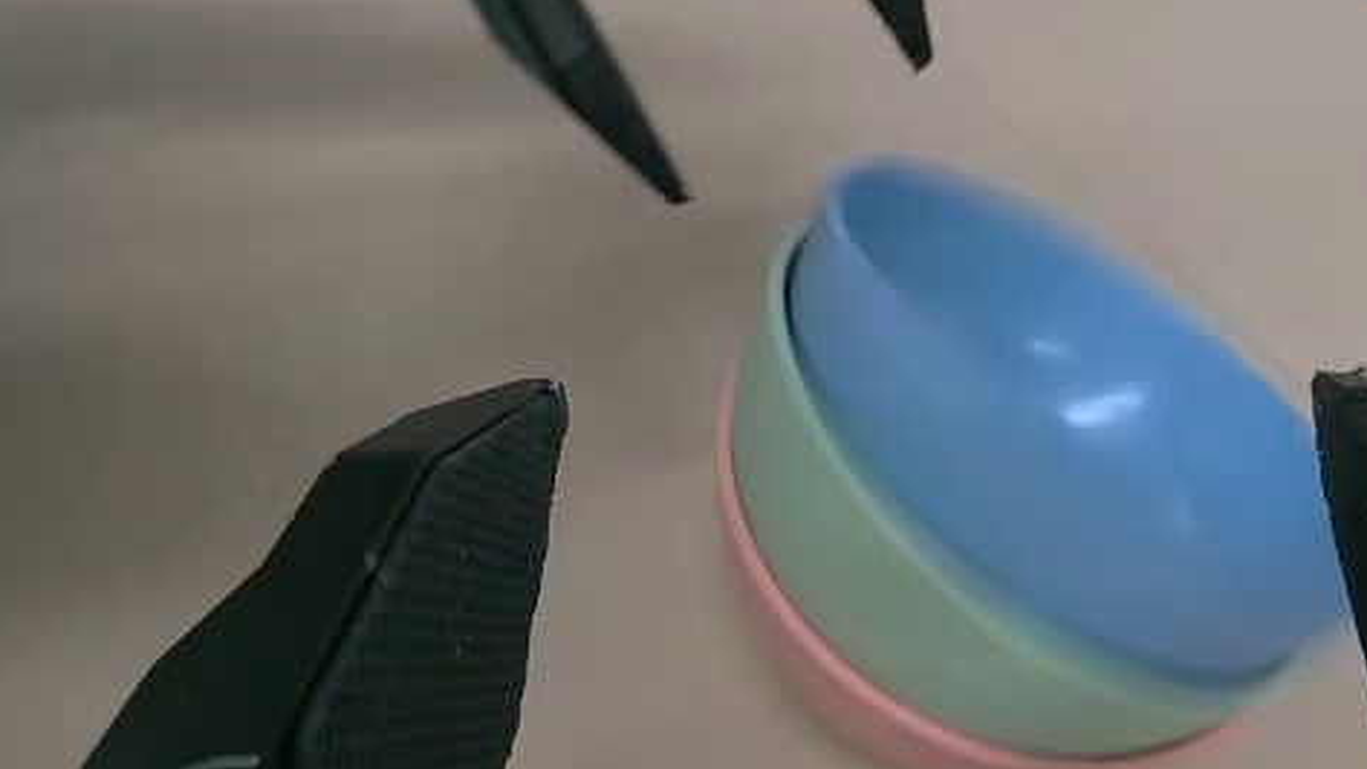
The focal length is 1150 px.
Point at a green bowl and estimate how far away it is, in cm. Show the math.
Pixel: (862, 550)
Opposite edges: (740, 377), (1143, 751)
Size in pixels = √((1143 - 740)² + (751 - 377)²) = 550 px
Real size ≈ 10.3 cm
Depth = focal length · real size / size in pixels = 1150 · 10.3 / 550 = 21.5 cm
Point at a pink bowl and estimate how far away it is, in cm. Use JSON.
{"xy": [940, 732], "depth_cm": 21.0}
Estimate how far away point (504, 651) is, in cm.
8.5
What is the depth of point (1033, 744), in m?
0.205
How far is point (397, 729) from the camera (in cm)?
6.6
